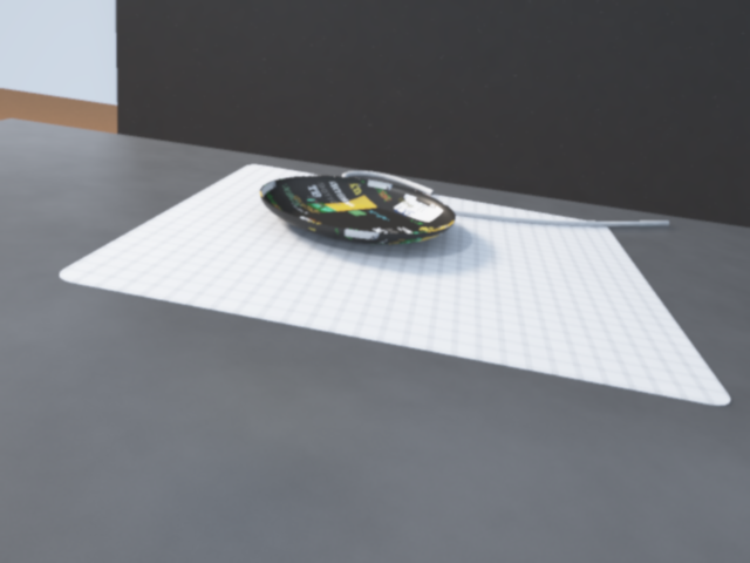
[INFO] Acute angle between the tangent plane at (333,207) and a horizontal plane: 1°
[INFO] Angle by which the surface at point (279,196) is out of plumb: 59°
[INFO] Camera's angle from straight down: 68°
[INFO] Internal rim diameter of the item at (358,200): 16 centimetres
